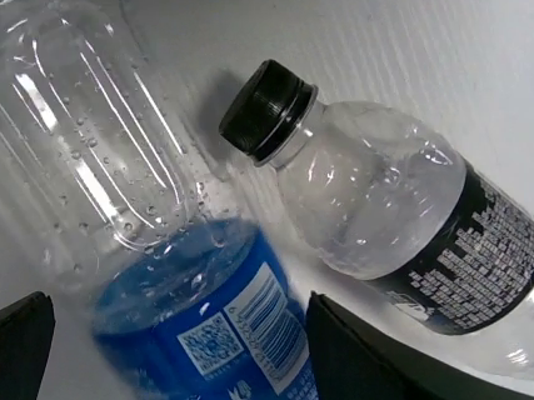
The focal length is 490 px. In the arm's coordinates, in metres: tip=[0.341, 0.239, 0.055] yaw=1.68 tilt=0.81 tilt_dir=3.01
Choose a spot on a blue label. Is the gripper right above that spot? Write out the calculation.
Blue label: pixel (221, 374)
Where the gripper would land: (178, 304)
Gap right in the image ≈ 0.008 m
Gap up in the image ≈ -0.016 m
Image right, in the arm's axes = (cos(yaw), sin(yaw)) = (cos(1.68), sin(1.68)) = (-0.109, 0.994)
Image up, in the arm's axes = (-sin(yaw), cos(yaw)) = (-0.994, -0.109)
Move = gap right × image right + gap up × image up = 0.008 × (-0.109, 0.994) + (-0.016) × (-0.994, -0.109) = (0.015, 0.010) m
New position = tip + move = (0.341, 0.239) + (0.015, 0.010) = (0.356, 0.249) m
Distance to move = √(0.015² + 0.010²) = 0.018 m
Lined up (within 0.02 m)? 0.018 < 0.02, so yes
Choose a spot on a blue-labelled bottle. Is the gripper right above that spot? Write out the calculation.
Blue-labelled bottle: pixel (8, 48)
Where the gripper would land: (178, 304)
Gap right in the image ≈ -0.051 m
Gap up in the image ≈ 0.082 m
Image right, in the arm's axes = (cos(yaw), sin(yaw)) = (cos(1.68), sin(1.68)) = (-0.109, 0.994)
Image up, in the arm's axes = (-sin(yaw), cos(yaw)) = (-0.994, -0.109)
Move = gap right × image right + gap up × image up = -0.051 × (-0.109, 0.994) + 0.082 × (-0.994, -0.109) = (-0.076, -0.060) m
New position = tip + move = (0.341, 0.239) + (-0.076, -0.060) = (0.265, 0.179) m
Distance to move = √((-0.076)² + (-0.060)²) = 0.097 m
Lined up (within 0.02 m)? 0.097 ≥ 0.02, so no
